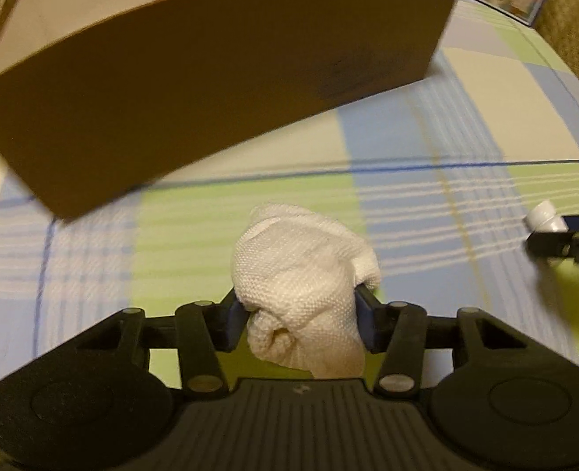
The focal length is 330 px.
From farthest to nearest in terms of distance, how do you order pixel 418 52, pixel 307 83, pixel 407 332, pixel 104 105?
1. pixel 418 52
2. pixel 307 83
3. pixel 104 105
4. pixel 407 332

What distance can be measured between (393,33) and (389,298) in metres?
0.19

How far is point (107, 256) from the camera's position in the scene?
188 mm

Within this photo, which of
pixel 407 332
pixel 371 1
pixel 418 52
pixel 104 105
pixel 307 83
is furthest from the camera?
pixel 418 52

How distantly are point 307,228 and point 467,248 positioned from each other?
0.13 metres

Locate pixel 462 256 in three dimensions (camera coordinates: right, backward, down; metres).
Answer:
(0.116, -0.199, 0.016)

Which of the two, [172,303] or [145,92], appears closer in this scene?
[145,92]

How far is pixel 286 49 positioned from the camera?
6.80 inches

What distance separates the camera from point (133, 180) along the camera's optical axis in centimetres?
20.1

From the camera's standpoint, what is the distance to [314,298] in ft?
0.38

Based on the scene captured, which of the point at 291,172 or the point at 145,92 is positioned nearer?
the point at 145,92

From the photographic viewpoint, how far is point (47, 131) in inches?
5.14

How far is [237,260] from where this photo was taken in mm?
131

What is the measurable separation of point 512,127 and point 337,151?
0.20 metres

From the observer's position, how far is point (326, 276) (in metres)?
0.12

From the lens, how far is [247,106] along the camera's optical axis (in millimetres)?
201

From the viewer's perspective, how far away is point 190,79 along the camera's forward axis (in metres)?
0.16

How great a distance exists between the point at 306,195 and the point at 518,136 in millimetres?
229

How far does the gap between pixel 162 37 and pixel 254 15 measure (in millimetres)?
50

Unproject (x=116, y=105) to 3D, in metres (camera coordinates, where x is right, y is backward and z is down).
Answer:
(-0.092, -0.146, -0.066)

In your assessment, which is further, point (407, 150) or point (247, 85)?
point (407, 150)

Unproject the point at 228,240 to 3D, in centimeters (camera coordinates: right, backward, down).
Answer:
(-3.7, -19.8, 0.3)

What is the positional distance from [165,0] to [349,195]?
162 millimetres
